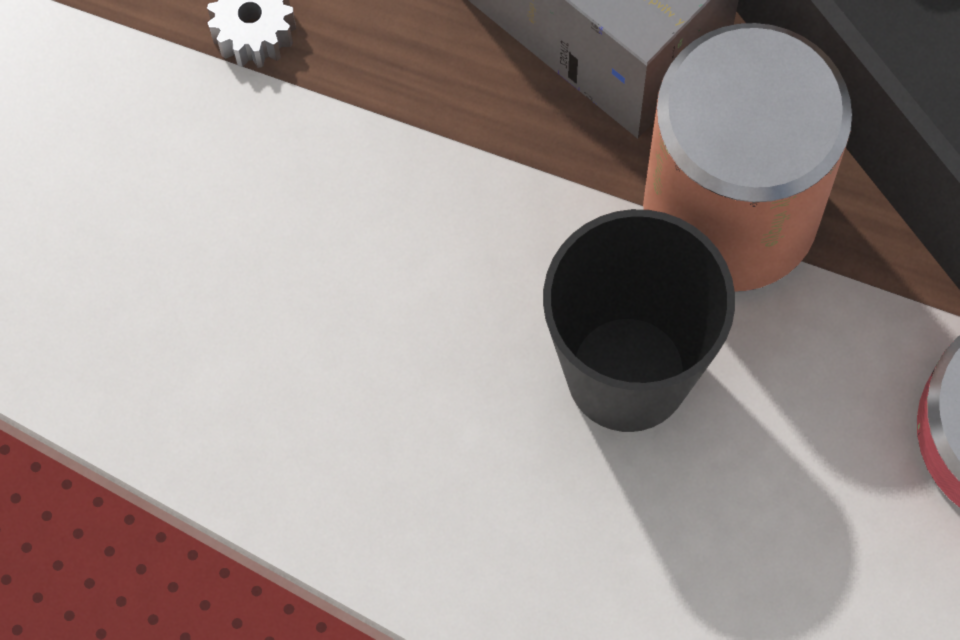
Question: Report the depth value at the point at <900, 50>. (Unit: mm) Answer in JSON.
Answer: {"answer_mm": 1020}

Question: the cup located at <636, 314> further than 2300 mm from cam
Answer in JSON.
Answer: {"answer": false}

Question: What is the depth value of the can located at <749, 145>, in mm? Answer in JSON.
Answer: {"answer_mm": 891}

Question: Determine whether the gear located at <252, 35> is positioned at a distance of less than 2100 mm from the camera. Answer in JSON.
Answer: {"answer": true}

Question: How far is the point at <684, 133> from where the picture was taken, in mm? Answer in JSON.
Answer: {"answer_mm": 893}

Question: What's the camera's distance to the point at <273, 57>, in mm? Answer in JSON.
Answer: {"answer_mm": 1024}

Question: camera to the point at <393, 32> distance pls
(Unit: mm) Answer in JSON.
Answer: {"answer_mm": 1029}

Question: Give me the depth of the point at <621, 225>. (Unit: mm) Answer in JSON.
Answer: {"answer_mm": 906}

